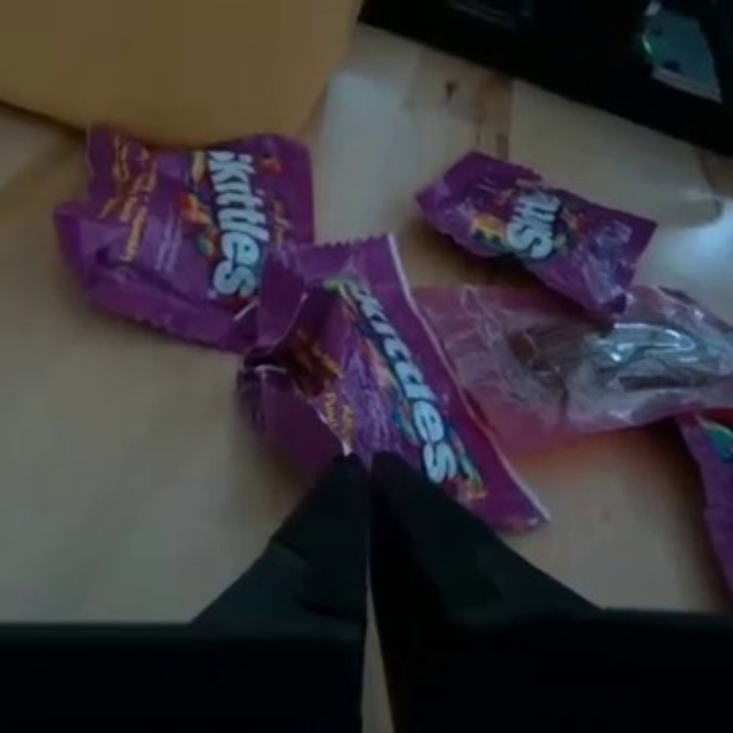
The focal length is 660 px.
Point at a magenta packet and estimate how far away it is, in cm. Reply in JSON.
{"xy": [184, 214], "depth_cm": 16.2}
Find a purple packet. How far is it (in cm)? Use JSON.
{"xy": [347, 385], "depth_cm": 13.1}
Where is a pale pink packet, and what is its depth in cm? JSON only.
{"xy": [569, 375], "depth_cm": 16.4}
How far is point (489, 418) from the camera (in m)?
0.153
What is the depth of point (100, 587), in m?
0.110
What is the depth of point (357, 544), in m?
0.074
